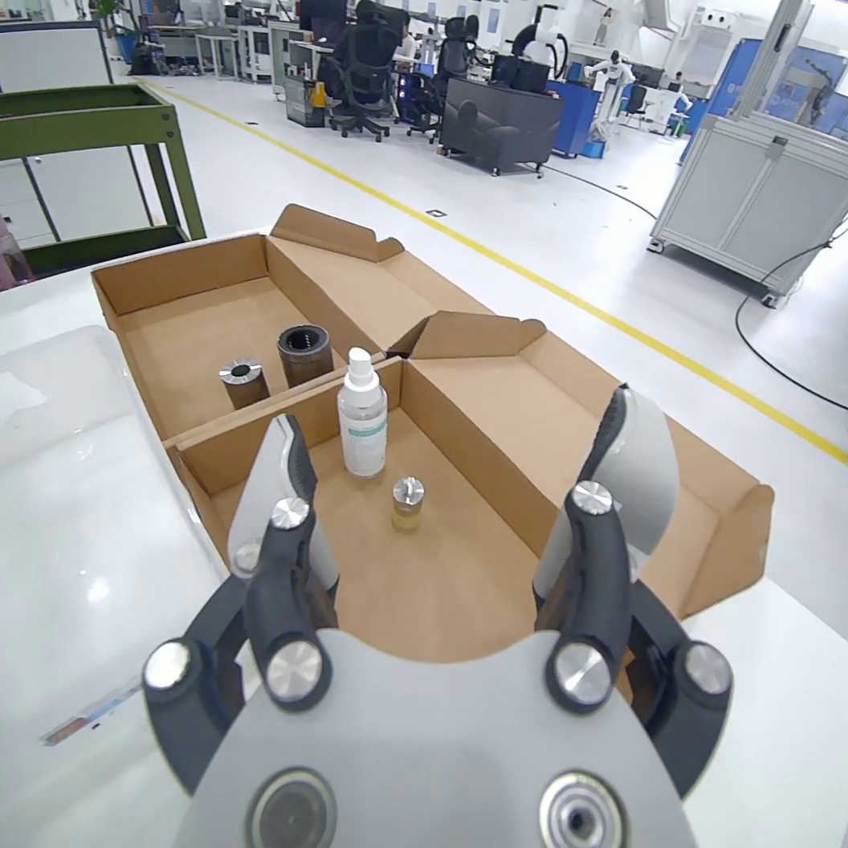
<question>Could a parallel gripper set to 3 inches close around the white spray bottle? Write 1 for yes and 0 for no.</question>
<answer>1</answer>
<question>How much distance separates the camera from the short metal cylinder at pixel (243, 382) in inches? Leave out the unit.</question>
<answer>14.6</answer>
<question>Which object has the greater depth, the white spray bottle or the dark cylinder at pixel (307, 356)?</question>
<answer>dark cylinder</answer>
